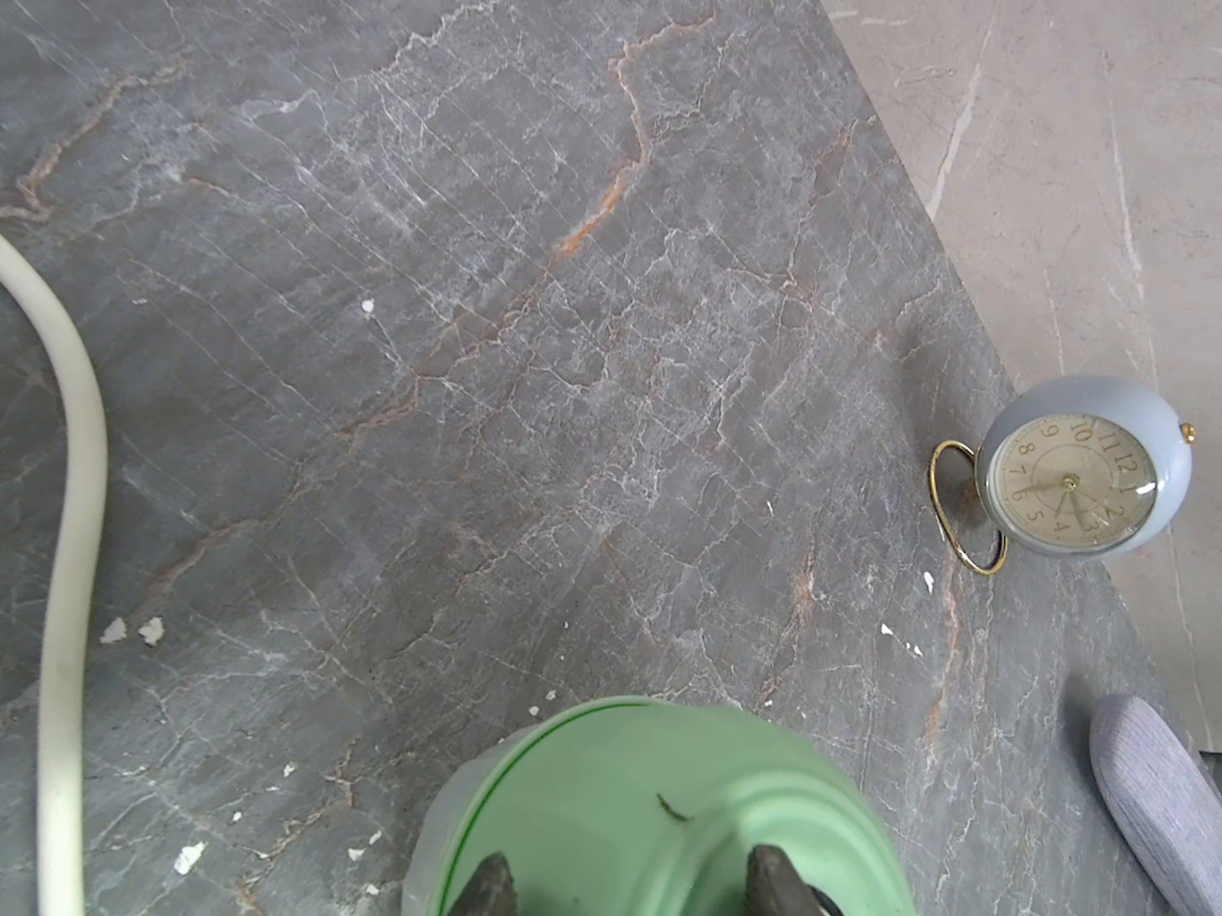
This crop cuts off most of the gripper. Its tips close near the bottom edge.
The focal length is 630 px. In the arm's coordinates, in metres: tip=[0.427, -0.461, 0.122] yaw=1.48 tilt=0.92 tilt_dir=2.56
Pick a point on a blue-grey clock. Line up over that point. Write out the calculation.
Blue-grey clock: at (1081, 477)
Going straight down, the gripper lands at: (631, 894)
Gap right in the image ≈ 0.278 m
Gap up in the image ≈ 0.137 m
Image right, in the arm's axes = (cos(yaw), sin(yaw)) = (cos(1.48), sin(1.48)) = (0.091, 0.996)
Image up, in the arm's axes = (-sin(yaw), cos(yaw)) = (-0.996, 0.091)
Move = gap right × image right + gap up × image up = 0.278 × (0.091, 0.996) + 0.137 × (-0.996, 0.091) = (-0.111, 0.289) m
Goal = tip + move = (0.427, -0.461) + (-0.111, 0.289) = (0.316, -0.172) m
Distance to move = √((-0.111)² + 0.289²) = 0.310 m
Lined up before moving (within 0.02 m)? 0.310 ≥ 0.02, so no
